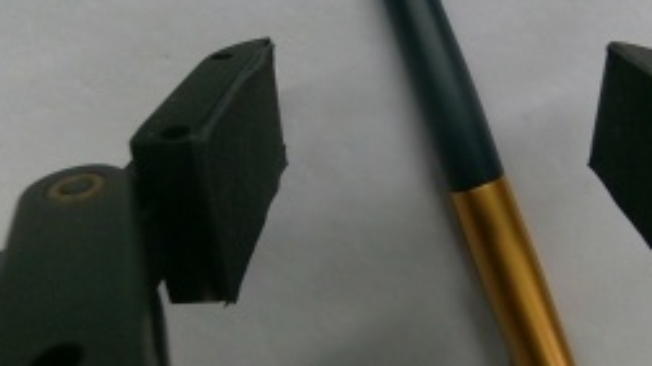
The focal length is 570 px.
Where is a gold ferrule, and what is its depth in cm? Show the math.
Pixel: (513, 279)
Endpoints: (489, 296), (542, 275)
Apparent span = √((542 - 489)² + (296 - 275)²) = 57 px
Actual span ≈ 1.2 cm
Depth = focal length × actual span / apparent span = 570 × 1.2 / 57 = 12.0 cm
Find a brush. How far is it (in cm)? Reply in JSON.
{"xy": [429, 58], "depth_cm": 12.1}
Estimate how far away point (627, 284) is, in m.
0.138
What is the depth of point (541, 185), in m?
0.133
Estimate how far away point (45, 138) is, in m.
0.115
